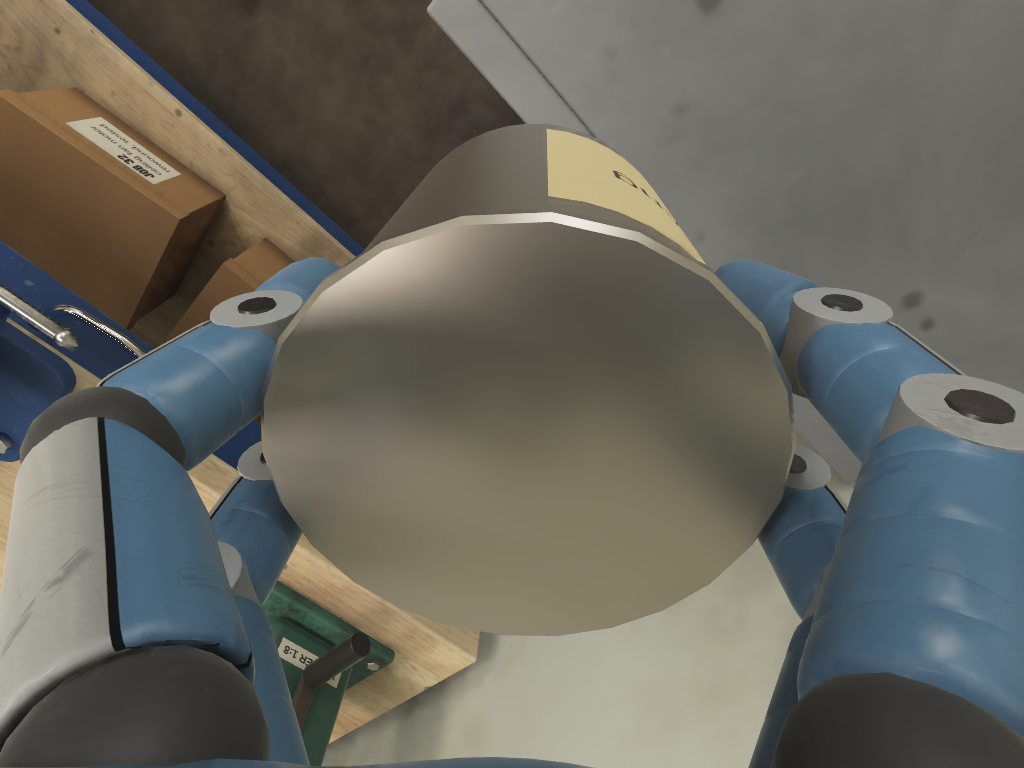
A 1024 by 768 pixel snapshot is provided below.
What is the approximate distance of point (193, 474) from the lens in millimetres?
493

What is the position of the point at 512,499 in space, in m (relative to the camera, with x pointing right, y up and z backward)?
(0.000, -0.021, -0.103)

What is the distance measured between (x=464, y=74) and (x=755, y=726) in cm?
114.3

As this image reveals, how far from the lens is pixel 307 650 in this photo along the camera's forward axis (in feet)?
1.804

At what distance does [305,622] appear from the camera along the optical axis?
562mm

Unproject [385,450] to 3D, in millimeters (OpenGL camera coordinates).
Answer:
(-22, -12, -99)

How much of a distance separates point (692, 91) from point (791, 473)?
0.890 feet

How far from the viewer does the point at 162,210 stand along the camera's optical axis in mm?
871

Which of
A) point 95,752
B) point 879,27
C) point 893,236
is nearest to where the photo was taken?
point 95,752

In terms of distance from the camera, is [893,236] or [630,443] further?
[893,236]

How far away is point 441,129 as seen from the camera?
3.820 feet

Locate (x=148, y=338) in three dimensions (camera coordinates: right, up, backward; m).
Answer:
(-0.761, 0.095, -1.178)

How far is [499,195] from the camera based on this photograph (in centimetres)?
9.3

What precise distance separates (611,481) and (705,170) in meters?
0.293

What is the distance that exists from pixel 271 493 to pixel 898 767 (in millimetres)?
108

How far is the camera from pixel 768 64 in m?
0.305

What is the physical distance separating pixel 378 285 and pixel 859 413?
73mm

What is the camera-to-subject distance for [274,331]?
99mm

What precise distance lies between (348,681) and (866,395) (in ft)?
2.168

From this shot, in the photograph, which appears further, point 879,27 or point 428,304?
point 879,27

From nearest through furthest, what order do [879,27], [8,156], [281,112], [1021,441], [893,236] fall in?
[1021,441] < [879,27] < [893,236] < [8,156] < [281,112]

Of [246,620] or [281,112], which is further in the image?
[281,112]

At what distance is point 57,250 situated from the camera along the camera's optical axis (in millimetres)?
915
